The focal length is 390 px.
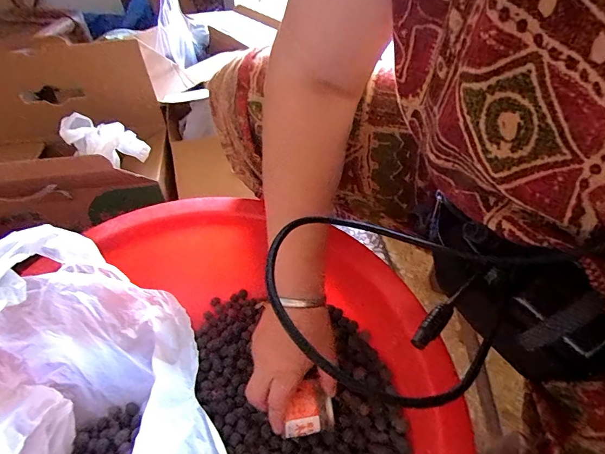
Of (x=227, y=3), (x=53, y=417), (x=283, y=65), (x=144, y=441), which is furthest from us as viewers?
(x=227, y=3)

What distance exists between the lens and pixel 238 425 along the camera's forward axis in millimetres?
442

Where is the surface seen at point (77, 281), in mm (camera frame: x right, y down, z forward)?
(-229, 55, 386)

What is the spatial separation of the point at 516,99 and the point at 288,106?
0.596 feet

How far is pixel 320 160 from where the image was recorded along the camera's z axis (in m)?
0.370

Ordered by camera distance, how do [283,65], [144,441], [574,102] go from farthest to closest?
[283,65], [144,441], [574,102]

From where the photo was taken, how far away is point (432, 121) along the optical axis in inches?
11.51

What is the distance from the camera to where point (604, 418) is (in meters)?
0.272

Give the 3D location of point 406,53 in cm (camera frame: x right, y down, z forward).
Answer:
(7.1, -12.1, 27.7)

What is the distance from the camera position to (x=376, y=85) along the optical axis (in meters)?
0.416

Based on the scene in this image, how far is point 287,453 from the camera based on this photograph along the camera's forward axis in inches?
17.04

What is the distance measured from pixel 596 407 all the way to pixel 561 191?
0.159m

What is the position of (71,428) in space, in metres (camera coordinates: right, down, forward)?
(-0.239, 0.208, 0.395)

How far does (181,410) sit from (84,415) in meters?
0.268

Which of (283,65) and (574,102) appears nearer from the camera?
(574,102)

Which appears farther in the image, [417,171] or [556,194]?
[417,171]

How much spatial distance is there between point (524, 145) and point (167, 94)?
808 mm

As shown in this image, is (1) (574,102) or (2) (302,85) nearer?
(1) (574,102)

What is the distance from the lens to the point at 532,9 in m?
0.195

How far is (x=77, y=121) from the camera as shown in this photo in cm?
65.5

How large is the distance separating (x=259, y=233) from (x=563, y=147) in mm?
374

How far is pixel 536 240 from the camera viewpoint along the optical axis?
260 millimetres

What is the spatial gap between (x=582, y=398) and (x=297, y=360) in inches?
8.78
